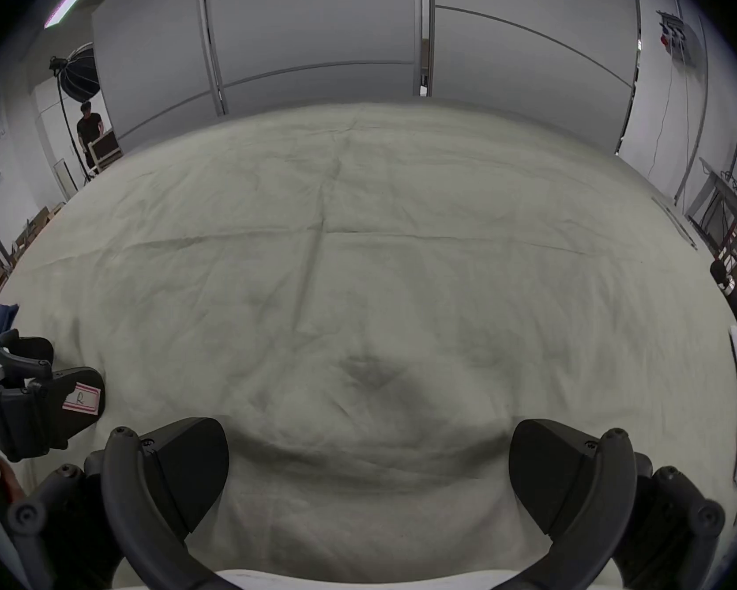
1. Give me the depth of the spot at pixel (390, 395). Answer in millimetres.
81 mm
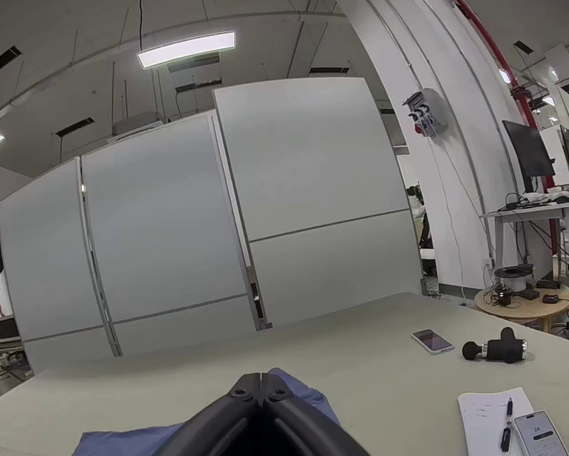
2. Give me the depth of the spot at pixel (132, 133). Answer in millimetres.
3888 mm
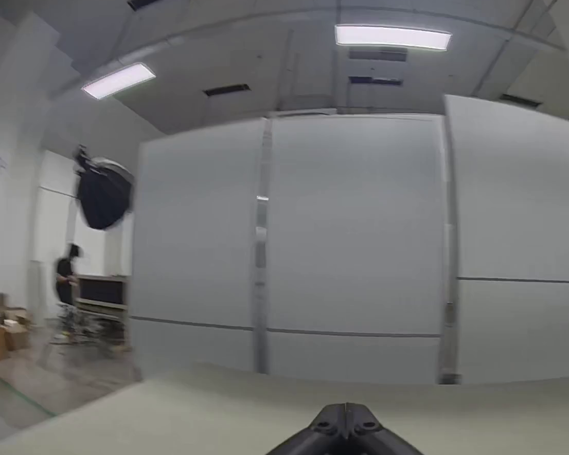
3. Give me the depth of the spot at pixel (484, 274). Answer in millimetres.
1258 mm
